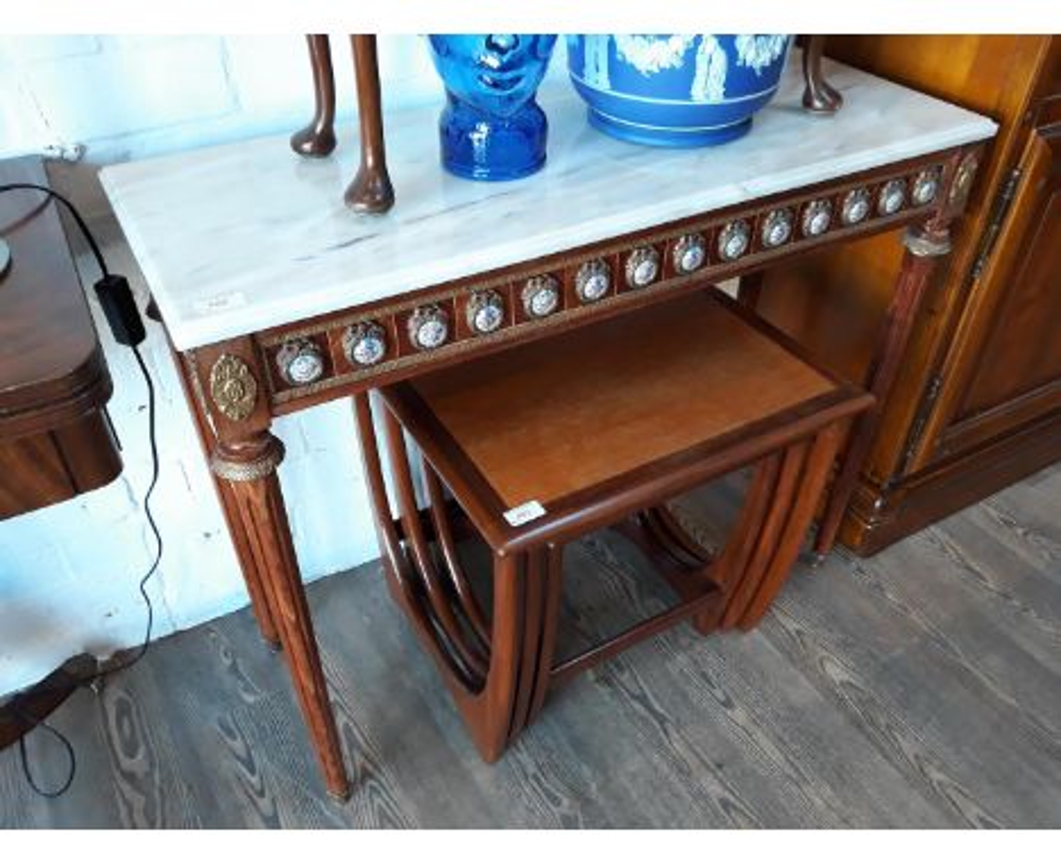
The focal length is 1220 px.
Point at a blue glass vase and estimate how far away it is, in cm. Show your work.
Position in the image: (493, 103)
Edges: (490, 35), (495, 180)
Span in the image = sqrt((495 - 490)**2 + (180 - 35)**2) = 145 px
Real span ~ 14.6 cm
Depth = focal length * real span / span in the image = 1220 * 14.6 / 145 = 122.8 cm
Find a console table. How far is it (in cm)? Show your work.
Position in the image: (497, 275)
Edges: (177, 357), (987, 139)
Span in the image = sqrt((987 - 177)**2 + (357 - 139)**2) = 839 px
Real span ~ 83.7 cm
Depth = focal length * real span / span in the image = 1220 * 83.7 / 839 = 121.7 cm
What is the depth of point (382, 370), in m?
1.173
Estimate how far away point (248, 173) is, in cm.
127.9
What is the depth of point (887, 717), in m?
1.659
